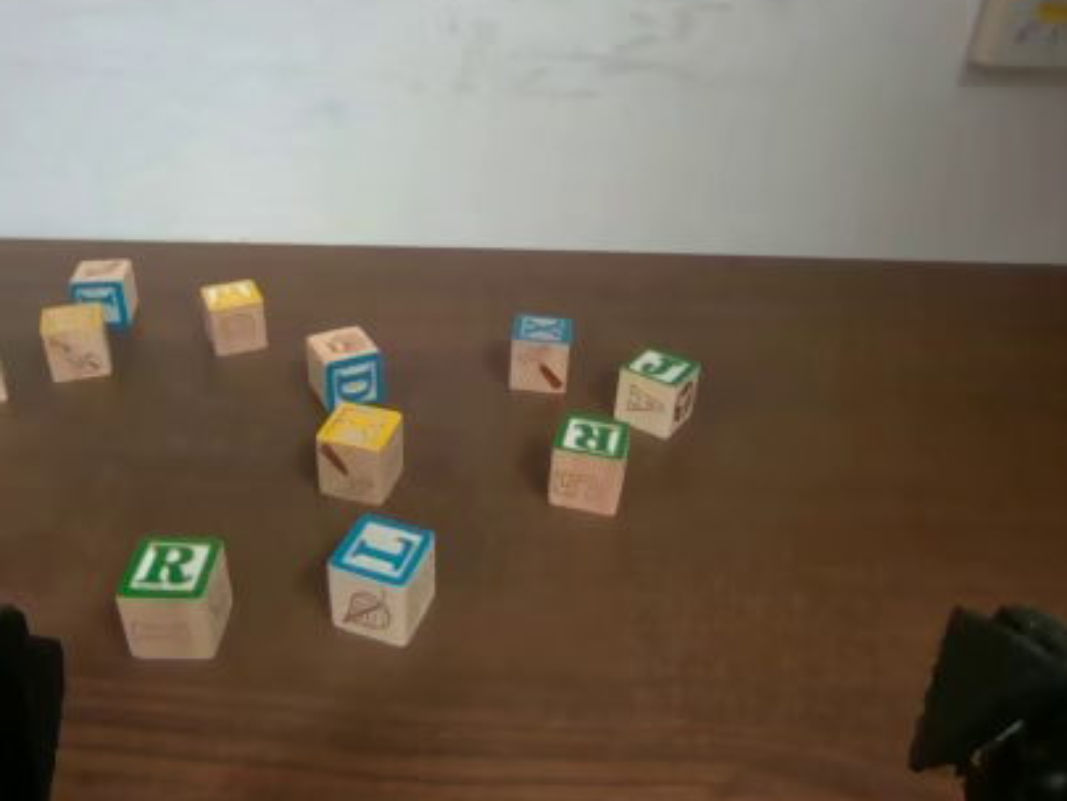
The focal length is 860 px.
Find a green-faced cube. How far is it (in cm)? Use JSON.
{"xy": [177, 588], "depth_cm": 29.4}
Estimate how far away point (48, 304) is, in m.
0.553
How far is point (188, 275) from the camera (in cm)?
59.6
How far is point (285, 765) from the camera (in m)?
0.274
